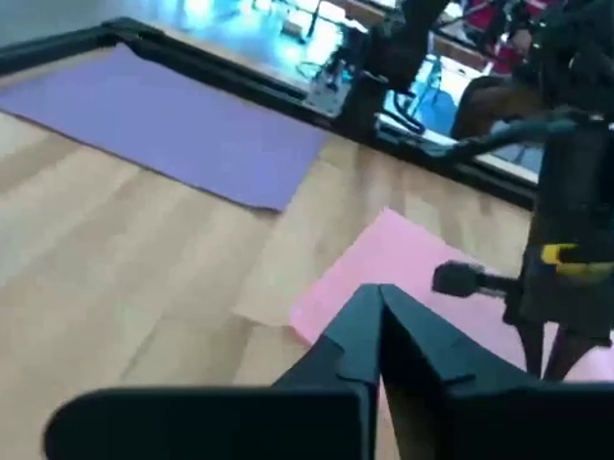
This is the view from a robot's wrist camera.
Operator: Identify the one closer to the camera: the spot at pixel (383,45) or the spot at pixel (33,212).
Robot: Checking the spot at pixel (383,45) against the spot at pixel (33,212), the one with less depth is the spot at pixel (33,212).
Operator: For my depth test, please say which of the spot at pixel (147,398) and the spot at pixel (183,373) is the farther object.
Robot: Of the two, the spot at pixel (147,398) and the spot at pixel (183,373), the farther is the spot at pixel (183,373).
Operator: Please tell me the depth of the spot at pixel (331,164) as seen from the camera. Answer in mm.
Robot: The spot at pixel (331,164) has a depth from the camera of 521 millimetres.
